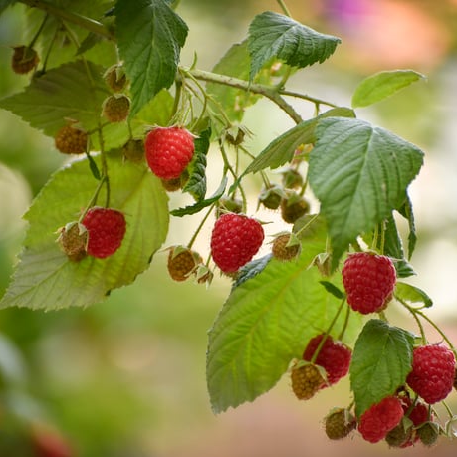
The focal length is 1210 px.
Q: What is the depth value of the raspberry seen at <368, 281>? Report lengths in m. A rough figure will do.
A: 0.40
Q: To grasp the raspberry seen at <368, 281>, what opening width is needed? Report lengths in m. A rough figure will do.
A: 0.02
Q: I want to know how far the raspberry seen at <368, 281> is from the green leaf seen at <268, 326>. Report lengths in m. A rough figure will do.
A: 0.07
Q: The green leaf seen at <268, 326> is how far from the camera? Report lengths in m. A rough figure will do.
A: 0.46
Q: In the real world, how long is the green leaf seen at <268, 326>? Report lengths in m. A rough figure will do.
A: 0.08
